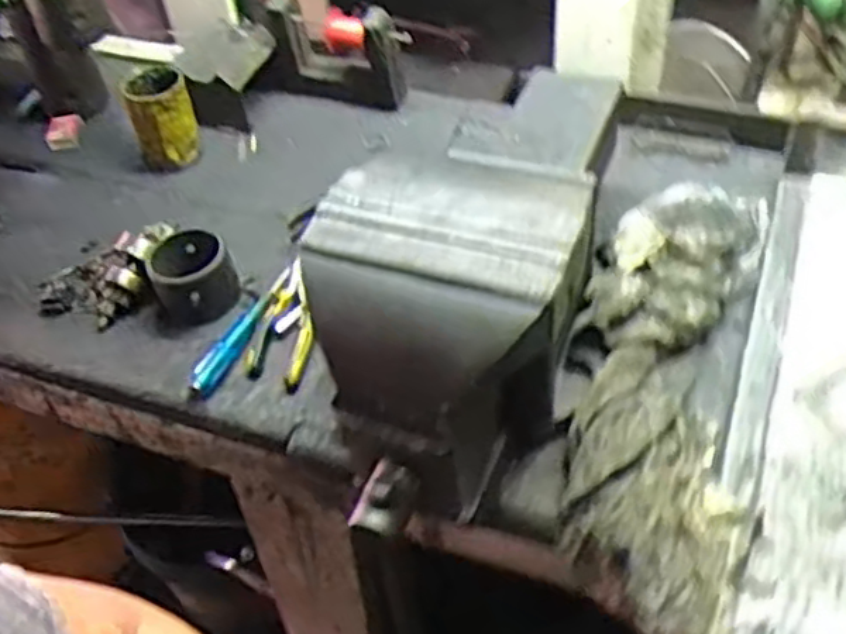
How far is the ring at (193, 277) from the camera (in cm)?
96.9
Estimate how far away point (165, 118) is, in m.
1.069
